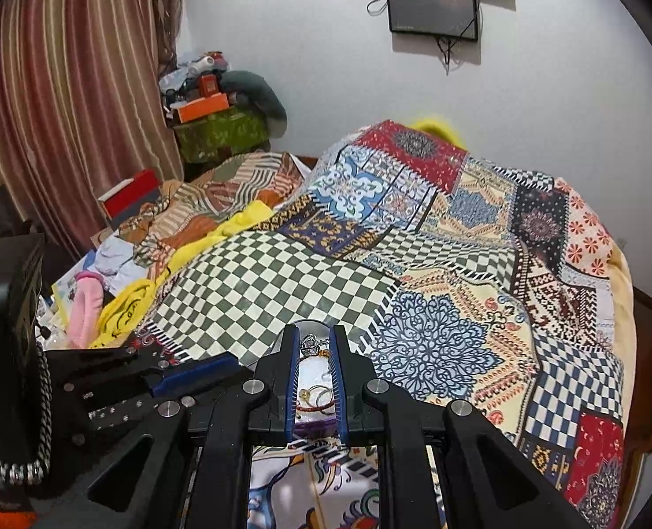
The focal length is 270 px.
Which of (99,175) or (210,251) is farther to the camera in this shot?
(99,175)

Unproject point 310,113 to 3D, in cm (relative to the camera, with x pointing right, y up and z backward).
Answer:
(-8.0, 88.2, -141.4)

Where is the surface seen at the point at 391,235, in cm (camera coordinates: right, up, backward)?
(10.3, 4.5, -41.5)

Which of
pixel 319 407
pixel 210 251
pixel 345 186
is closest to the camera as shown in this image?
pixel 319 407

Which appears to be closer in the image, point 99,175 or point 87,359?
point 87,359

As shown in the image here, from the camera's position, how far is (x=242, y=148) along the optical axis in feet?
4.807

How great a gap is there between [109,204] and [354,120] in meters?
1.273

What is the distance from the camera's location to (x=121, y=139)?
3.933 feet

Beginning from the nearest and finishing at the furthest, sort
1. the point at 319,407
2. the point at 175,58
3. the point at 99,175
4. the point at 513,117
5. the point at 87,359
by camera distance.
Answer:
the point at 87,359
the point at 319,407
the point at 513,117
the point at 99,175
the point at 175,58

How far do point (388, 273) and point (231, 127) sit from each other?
1427 millimetres

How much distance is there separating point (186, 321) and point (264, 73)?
5.407 ft

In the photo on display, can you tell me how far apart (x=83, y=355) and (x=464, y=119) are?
4.669ft

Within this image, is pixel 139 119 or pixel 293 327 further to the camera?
pixel 139 119

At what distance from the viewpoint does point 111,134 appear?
3.749 ft

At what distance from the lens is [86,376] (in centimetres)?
9.7

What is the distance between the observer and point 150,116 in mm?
1262

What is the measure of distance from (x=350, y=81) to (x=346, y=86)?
0.036 meters

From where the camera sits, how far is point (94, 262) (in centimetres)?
64.9

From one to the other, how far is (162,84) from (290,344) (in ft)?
6.451

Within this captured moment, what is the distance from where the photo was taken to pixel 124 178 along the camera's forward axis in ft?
4.351

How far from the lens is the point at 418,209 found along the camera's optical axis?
0.481 meters

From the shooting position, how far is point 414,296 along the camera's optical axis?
0.876ft

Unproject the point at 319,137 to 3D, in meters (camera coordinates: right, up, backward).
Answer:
(-0.033, 0.758, -1.503)
